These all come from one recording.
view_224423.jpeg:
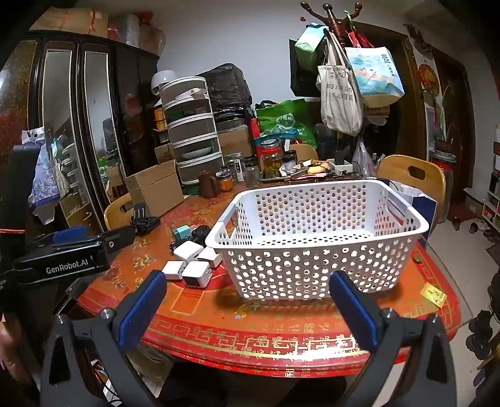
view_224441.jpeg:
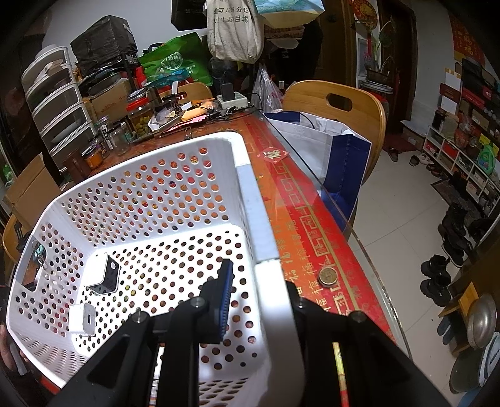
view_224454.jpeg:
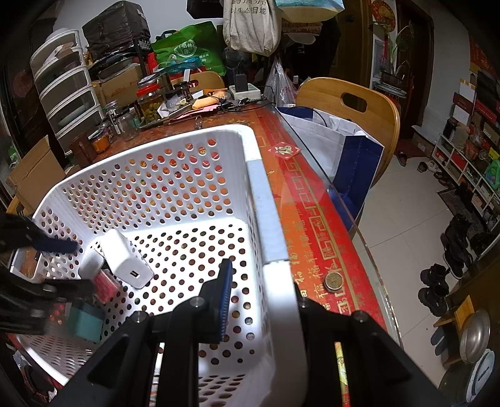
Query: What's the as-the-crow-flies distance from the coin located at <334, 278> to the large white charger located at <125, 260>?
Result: 21.1 centimetres.
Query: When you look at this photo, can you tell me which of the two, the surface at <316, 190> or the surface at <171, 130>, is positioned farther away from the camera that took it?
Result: The surface at <171, 130>.
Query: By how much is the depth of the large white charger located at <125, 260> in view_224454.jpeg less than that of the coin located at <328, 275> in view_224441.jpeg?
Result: 3.2 centimetres.
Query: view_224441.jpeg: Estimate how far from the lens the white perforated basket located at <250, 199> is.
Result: 10.0 centimetres.
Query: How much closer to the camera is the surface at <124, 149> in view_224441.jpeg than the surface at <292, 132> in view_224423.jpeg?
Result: 67.2 centimetres.
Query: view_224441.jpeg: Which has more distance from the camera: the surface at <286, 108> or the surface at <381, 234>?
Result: The surface at <381, 234>.
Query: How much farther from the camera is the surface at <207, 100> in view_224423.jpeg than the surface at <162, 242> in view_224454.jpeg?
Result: 57.7 centimetres.
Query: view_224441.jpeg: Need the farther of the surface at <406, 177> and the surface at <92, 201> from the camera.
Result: The surface at <406, 177>.
